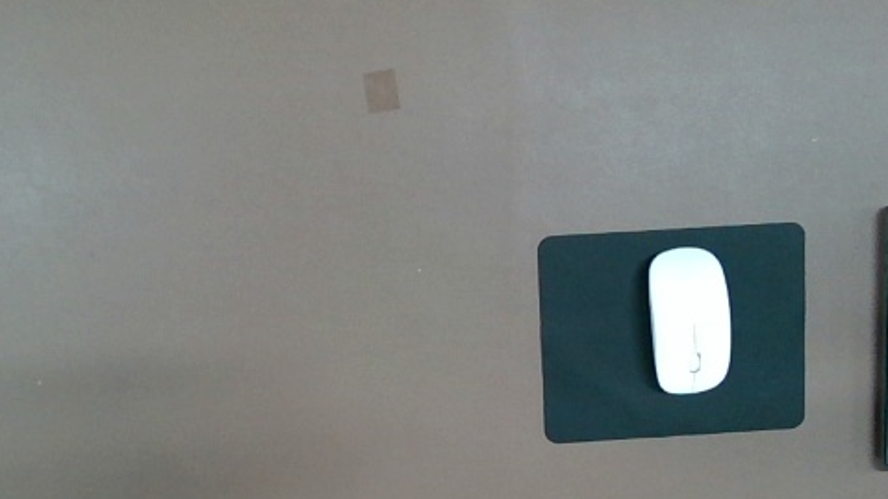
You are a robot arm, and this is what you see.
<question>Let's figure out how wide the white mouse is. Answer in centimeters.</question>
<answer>5.8 cm</answer>
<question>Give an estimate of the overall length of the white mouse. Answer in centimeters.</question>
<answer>11.1 cm</answer>
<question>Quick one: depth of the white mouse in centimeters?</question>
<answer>53.5 cm</answer>
